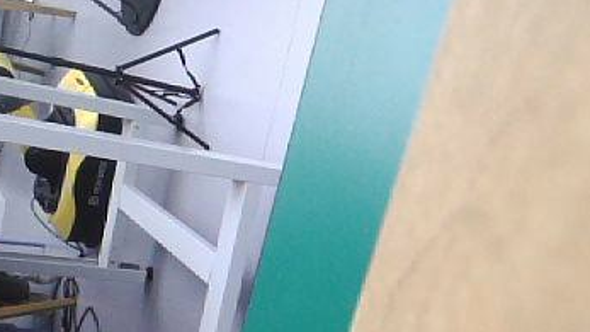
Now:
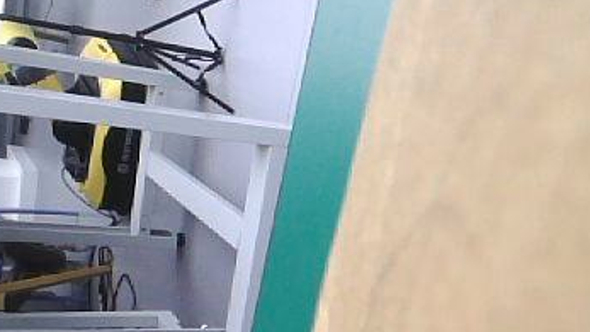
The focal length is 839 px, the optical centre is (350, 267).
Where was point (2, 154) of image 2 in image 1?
out of view
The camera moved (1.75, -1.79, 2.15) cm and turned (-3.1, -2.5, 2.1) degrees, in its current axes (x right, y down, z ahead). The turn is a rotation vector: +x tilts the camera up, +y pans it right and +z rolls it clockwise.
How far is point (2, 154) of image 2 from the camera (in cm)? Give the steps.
Match in image 1: out of view, so can't triangulate
Depth ≈ 449.8 cm
